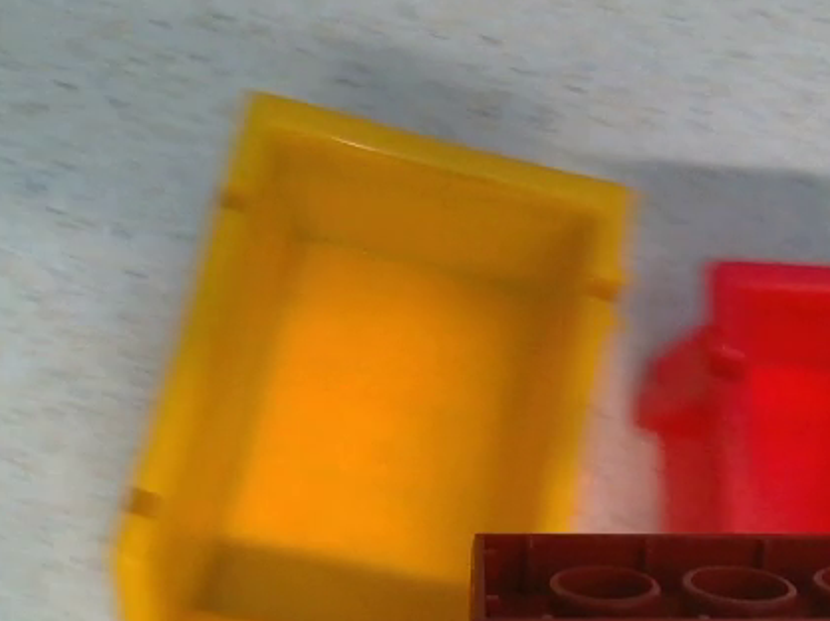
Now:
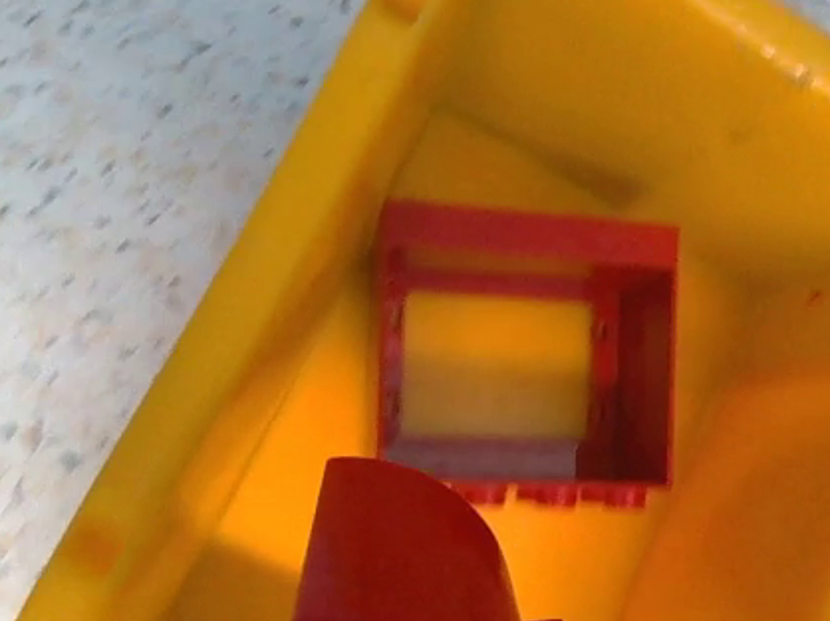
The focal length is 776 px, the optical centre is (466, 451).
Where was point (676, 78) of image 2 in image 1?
[397, 189]
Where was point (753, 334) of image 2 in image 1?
[534, 314]
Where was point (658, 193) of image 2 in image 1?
[433, 248]
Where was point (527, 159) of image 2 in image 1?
[354, 252]
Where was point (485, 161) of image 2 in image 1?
[329, 261]
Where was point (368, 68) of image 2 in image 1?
[221, 242]
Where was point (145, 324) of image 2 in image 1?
hidden
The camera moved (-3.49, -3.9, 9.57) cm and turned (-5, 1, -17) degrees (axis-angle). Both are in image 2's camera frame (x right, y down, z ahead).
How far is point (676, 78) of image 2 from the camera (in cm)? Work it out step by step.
In image 1: (397, 189)
Lens distortion: small
Without the rotation = (397, 189) rotated by (5, -1, 17) degrees = (474, 101)
Shift in x = 474 - 676 = -202 px
Pixels from centre = 474 - 466 = 8 px
Depth = (focal length · move right - pixels from centre · move ahead) / shift = (776 · (-3.49) - 8 · 9.57) / (-202) = (-2708.24 - 76.56) / (-202) = -2784.8 / (-202) = 13.8 cm
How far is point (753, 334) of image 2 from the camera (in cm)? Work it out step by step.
In image 1: (534, 314)
Lens distortion: small
Without the rotation = (534, 314) rotated by (5, -1, 17) degrees = (569, 269)
Shift in x = 569 - 753 = -184 px
Pixels from centre = 569 - 466 = 103 px
Depth = (focal length · move right - pixels from centre · move ahead) / shift = (776 · (-3.49) - 103 · 9.57) / (-184) = (-2708.24 - 985.71) / (-184) = -3693.95 / (-184) = 20.1 cm
